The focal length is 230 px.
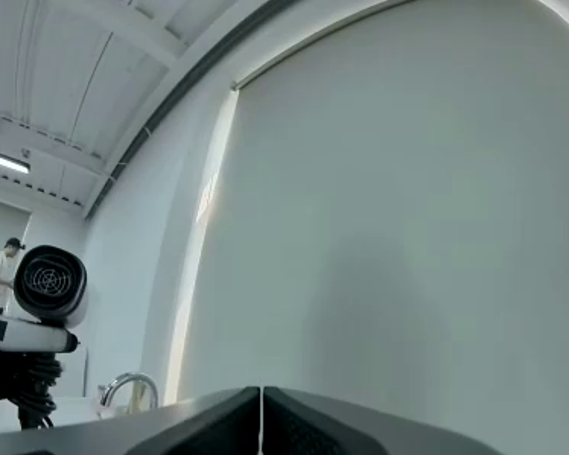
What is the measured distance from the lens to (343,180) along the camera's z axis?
0.669 m

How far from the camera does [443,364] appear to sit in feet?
1.155

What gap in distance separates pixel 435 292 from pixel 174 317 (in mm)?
858

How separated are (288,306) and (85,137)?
9.526ft

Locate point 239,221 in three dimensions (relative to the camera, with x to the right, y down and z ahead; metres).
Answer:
(-0.170, -0.025, 0.866)

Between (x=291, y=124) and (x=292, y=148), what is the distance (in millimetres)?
143

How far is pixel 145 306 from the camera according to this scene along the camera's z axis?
0.735 meters

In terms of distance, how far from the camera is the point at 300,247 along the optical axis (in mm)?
660

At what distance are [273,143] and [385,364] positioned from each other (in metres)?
0.856

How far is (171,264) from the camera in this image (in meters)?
0.832

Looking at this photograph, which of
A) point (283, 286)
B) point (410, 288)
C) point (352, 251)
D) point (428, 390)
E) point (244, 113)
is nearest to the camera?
point (428, 390)

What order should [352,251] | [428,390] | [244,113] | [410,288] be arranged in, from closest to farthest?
1. [428,390]
2. [410,288]
3. [352,251]
4. [244,113]

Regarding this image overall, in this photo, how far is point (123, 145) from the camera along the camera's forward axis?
1.953 meters

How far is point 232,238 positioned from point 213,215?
19.8cm

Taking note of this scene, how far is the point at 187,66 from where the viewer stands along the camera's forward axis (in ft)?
4.437

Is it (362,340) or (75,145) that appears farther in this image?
(75,145)

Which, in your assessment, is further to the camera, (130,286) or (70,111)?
(70,111)

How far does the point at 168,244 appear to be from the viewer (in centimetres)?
84.1

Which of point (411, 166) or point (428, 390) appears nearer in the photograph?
point (428, 390)

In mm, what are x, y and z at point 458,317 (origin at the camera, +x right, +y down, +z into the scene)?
(346, 160, 376)

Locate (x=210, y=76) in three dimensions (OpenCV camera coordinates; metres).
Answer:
(-0.445, -0.986, 1.342)

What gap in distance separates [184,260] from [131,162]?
1847 millimetres

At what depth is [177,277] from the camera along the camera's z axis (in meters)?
0.839
